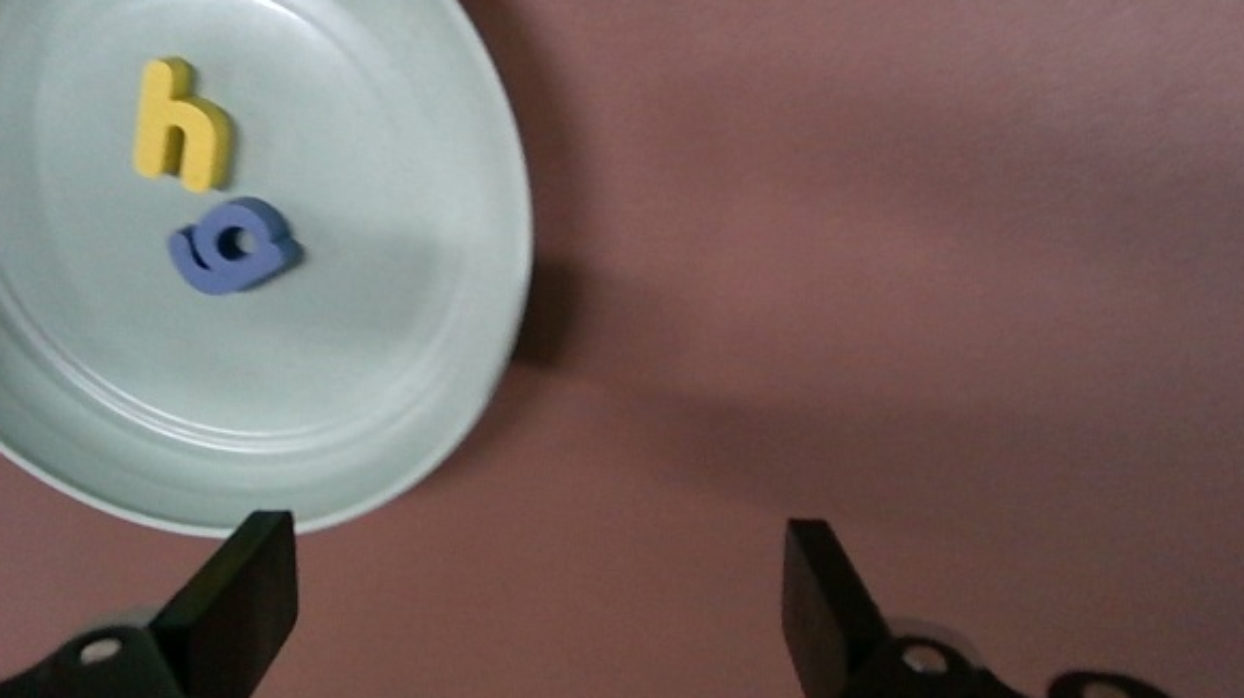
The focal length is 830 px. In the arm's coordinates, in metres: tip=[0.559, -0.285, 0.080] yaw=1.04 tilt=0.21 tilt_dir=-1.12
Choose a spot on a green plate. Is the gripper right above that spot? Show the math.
Green plate: pixel (418, 388)
Spot straight below the gripper: (592, 379)
Error right in the picture ≈ -0.050 m
Error up in the picture ≈ 0.000 m
Picture right, in the arm's axes = (cos(yaw), sin(yaw)) = (cos(1.04), sin(1.04)) = (0.506, 0.862)
Picture up, in the arm's axes = (-sin(yaw), cos(yaw)) = (-0.862, 0.506)
Move = error right * picture right + error up * picture up = -0.050 * (0.506, 0.862) + 0.000 * (-0.862, 0.506) = (-0.025, -0.043) m
Target = tip + move = (0.559, -0.285) + (-0.025, -0.043) = (0.534, -0.328) m
Distance to move = sqrt((-0.025)^2 + (-0.043)^2) = 0.050 m
Lined up (within 0.02 m)? 0.050 >= 0.02, so no
